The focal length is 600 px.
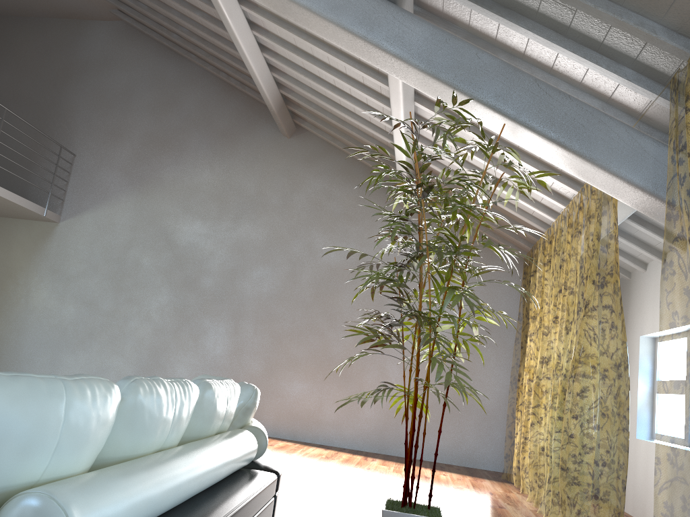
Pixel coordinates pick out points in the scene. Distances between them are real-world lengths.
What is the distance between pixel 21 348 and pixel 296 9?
22.1 feet

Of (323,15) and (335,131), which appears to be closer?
(323,15)

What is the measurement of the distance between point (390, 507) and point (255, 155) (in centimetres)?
639

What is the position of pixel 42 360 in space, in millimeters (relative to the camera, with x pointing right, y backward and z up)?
(-4183, -8253, -1410)

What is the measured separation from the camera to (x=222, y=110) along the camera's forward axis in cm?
875

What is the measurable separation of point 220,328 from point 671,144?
609 centimetres

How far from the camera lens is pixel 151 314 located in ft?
26.9

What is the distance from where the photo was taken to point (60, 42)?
9327 millimetres

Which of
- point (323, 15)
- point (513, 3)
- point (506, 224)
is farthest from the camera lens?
point (506, 224)

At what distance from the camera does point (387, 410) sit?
24.8 feet

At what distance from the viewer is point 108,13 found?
29.9 ft

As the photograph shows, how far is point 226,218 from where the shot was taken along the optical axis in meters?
8.38

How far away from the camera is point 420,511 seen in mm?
2946

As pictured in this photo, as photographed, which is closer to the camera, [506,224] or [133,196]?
[506,224]

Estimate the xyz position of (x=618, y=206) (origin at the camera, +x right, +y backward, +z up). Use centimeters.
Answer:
(200, -437, 38)

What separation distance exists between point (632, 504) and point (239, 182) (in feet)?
20.0

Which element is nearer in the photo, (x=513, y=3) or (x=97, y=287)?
(x=513, y=3)

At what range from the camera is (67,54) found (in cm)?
926

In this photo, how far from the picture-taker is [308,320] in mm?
7935

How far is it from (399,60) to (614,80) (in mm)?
1266

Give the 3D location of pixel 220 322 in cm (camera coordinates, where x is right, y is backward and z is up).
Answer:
(-168, -807, -86)

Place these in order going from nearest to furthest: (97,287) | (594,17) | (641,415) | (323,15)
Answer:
(594,17) < (323,15) < (641,415) < (97,287)

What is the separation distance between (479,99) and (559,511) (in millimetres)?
16503
